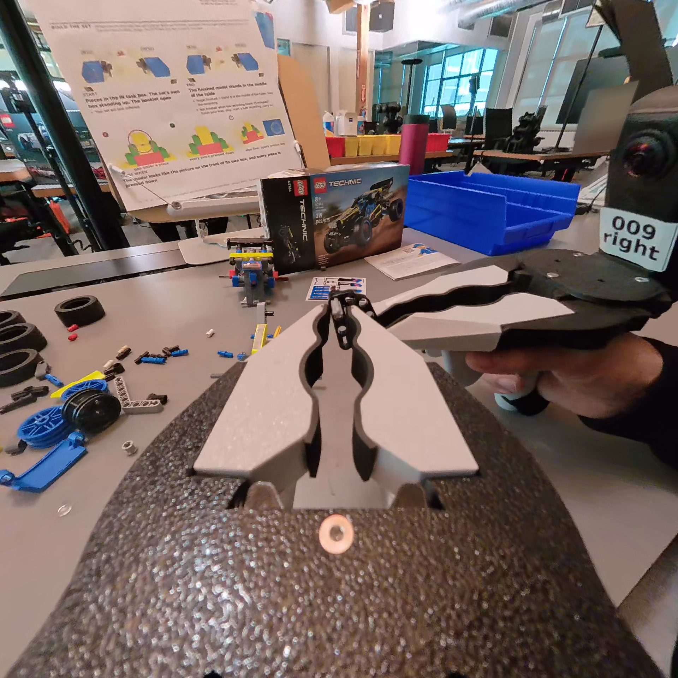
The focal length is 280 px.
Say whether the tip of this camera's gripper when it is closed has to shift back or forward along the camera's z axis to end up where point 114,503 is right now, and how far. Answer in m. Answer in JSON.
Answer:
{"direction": "back", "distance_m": 0.094}

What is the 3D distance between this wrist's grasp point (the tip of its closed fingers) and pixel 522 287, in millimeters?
125

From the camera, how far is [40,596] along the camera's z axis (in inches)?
5.80

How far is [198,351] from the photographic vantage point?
1.017 feet

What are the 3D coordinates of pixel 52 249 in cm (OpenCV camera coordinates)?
(-225.0, -70.4, 223.6)

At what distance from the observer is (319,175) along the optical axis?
404 millimetres

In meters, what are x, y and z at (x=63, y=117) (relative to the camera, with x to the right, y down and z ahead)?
(-0.578, -0.464, 0.596)

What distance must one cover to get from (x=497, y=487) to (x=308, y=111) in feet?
2.004

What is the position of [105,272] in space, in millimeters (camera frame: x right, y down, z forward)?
(-398, -113, 484)

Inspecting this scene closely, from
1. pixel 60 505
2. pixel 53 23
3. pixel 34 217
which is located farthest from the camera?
pixel 34 217

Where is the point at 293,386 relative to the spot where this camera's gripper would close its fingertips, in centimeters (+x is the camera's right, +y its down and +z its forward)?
(-1.4, 2.9, -6.6)

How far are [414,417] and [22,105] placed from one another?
1.838 m

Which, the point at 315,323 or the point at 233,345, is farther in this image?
the point at 233,345

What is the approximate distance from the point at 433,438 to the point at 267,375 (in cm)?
5.2

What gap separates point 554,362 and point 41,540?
317 millimetres

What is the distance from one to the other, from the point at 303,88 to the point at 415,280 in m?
0.381

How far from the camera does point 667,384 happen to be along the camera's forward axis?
0.171 meters

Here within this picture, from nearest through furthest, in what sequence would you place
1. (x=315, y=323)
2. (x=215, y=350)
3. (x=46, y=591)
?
(x=315, y=323)
(x=46, y=591)
(x=215, y=350)

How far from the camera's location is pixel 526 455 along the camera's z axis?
67 mm

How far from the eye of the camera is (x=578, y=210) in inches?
33.37

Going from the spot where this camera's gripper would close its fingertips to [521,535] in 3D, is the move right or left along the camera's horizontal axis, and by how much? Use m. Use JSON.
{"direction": "right", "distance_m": 0.034}

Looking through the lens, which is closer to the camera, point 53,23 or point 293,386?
point 293,386

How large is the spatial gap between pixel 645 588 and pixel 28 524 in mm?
354

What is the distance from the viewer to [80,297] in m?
0.367

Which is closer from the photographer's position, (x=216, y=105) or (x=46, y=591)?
(x=46, y=591)

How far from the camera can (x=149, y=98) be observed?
403mm

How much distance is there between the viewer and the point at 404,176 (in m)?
0.481
